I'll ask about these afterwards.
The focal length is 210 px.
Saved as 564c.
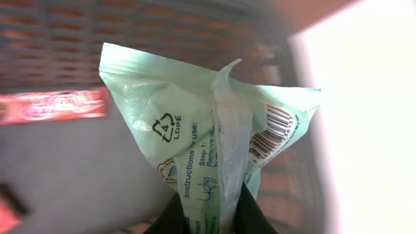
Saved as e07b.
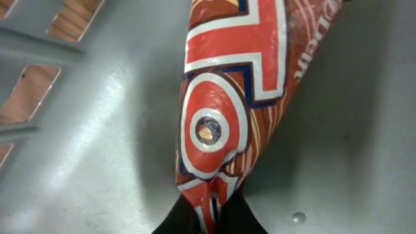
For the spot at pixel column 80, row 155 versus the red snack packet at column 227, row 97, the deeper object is the spot at pixel column 80, row 155.
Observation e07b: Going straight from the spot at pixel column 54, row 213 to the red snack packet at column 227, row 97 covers 12 cm.
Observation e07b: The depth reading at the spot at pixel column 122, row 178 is 10 cm.
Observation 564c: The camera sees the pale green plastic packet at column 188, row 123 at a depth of 8 cm.
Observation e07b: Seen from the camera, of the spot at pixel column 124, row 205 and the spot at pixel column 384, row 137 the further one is the spot at pixel column 124, row 205.
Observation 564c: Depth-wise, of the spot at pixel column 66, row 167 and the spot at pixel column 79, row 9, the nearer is the spot at pixel column 79, row 9.
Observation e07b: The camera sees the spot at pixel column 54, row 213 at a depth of 11 cm.
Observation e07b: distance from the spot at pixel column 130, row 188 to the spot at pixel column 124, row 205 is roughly 1 cm
